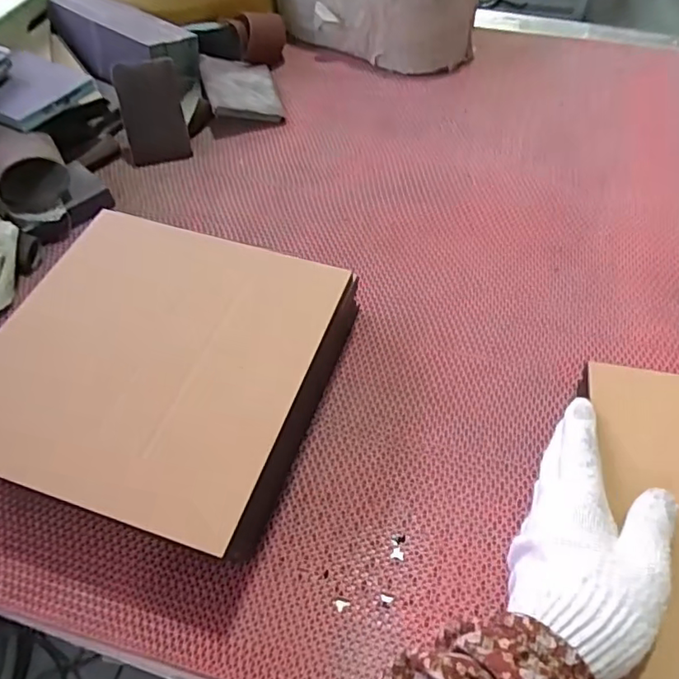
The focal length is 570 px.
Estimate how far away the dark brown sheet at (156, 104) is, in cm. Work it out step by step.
Edges: (142, 62), (161, 163)
Physical span ≈ 11.6 cm
Span in pixels = √((161 − 142)² + (163 − 62)²) = 103 px
Depth = focal length × physical span / span in pixels = 570 × 11.6 / 103 = 64.2 cm
